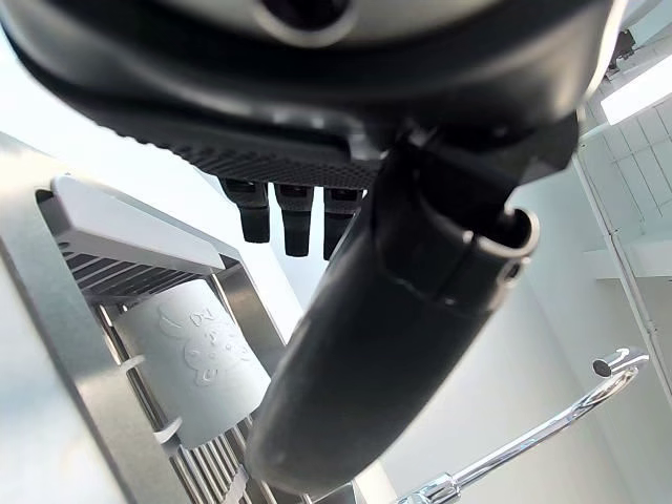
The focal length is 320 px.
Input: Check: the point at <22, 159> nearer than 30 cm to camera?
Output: Yep
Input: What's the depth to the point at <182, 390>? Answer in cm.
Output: 26.2
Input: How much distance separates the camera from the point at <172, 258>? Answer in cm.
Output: 26.4
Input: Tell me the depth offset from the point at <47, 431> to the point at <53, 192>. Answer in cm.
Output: 6.4
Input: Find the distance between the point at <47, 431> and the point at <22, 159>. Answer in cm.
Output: 13.6
